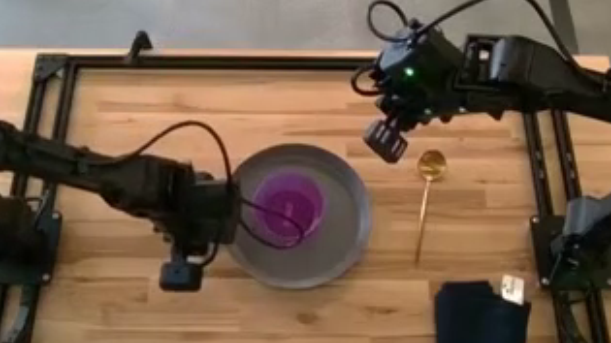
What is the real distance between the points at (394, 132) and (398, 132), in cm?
0.6
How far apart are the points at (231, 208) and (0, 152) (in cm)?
29.1
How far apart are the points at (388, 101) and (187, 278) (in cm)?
38.2
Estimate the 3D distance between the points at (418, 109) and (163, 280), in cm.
43.6
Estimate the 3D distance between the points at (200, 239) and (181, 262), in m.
0.046
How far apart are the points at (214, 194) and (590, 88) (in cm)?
46.2
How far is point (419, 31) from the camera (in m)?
0.683
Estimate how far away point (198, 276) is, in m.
0.903
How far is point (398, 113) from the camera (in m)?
0.818
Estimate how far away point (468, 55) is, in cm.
68.8
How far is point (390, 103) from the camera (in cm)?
82.7
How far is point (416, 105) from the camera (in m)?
0.779
